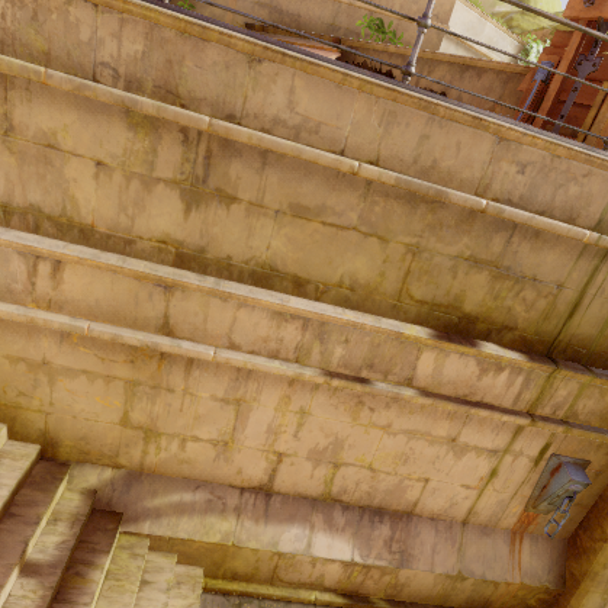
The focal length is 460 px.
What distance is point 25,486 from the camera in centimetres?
474

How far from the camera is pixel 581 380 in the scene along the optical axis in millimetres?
5441

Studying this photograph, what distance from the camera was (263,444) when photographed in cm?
538

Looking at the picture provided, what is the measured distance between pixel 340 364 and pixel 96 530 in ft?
10.8

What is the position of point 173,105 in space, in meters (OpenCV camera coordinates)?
(-1.15, -1.71, 4.27)

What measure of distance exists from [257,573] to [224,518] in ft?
2.98

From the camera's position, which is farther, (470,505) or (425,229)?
(470,505)

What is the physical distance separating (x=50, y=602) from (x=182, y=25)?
16.9 feet

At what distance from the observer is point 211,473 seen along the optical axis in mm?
5459

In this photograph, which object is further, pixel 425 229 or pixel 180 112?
pixel 425 229

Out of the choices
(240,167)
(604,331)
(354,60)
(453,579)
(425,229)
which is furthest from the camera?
(354,60)

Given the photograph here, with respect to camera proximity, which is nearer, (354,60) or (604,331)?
(604,331)

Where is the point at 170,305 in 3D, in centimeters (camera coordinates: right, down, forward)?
(-135, 4, 468)

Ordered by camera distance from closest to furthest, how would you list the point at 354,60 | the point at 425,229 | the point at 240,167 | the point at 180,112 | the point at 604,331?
the point at 180,112 → the point at 240,167 → the point at 425,229 → the point at 604,331 → the point at 354,60

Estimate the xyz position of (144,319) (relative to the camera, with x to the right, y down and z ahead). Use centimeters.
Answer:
(-163, 18, 471)

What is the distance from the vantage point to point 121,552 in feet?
16.2

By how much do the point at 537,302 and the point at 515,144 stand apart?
1713 mm

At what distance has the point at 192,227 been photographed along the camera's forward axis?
4.64 meters

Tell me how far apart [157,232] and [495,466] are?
4.92 metres

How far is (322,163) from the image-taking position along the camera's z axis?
443cm

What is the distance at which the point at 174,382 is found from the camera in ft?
16.4

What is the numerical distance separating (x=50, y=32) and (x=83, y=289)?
2123 mm

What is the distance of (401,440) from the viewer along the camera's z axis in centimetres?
552
